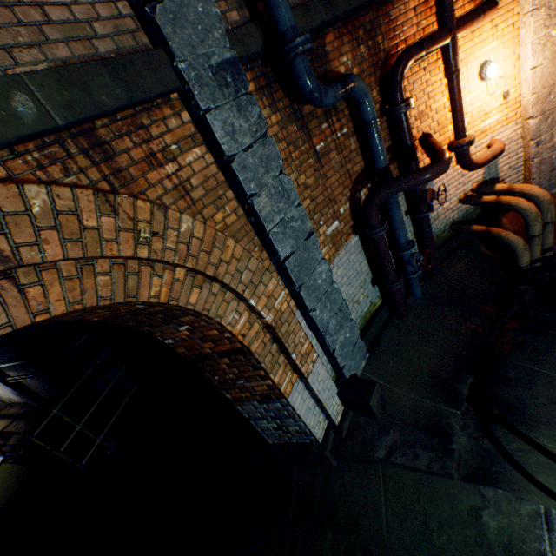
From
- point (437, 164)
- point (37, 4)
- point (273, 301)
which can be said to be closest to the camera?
point (37, 4)

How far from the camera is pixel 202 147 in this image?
2.49m

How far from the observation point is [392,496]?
3404mm

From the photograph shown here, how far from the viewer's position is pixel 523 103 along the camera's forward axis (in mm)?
4836

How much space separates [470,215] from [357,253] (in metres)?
3.03

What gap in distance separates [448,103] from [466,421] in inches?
190

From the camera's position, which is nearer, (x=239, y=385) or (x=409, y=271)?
(x=239, y=385)

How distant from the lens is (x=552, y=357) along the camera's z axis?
376 cm

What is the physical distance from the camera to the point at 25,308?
144 cm

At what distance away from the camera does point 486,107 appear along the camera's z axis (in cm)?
478

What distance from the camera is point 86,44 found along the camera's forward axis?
1821 mm

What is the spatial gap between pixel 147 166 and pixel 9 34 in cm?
90

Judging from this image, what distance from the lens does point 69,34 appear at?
175cm

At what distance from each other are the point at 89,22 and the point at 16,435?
29.9ft

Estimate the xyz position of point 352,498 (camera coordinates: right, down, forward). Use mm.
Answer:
(954, 2830, 3572)

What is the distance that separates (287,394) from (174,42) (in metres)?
3.52

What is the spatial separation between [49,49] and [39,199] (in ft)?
3.26

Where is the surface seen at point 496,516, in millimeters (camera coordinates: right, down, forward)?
(2276, 2485, 2896)

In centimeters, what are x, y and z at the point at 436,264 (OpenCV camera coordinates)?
(295, -25, 517)

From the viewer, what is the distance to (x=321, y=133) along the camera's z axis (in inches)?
141

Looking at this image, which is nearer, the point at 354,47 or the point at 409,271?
the point at 354,47

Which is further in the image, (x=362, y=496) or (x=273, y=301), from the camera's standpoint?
(x=362, y=496)

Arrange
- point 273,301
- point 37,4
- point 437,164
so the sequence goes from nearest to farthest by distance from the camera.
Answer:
point 37,4 → point 273,301 → point 437,164
